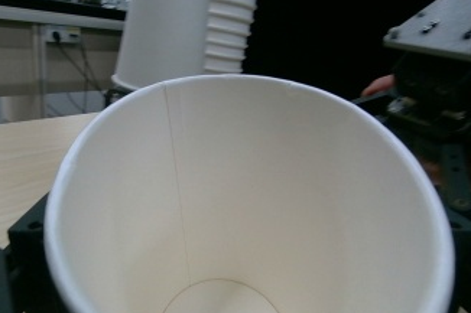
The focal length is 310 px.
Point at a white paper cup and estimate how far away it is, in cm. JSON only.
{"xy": [250, 209], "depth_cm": 13.0}
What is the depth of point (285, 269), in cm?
12.8
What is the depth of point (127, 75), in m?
0.272
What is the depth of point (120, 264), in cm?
9.4
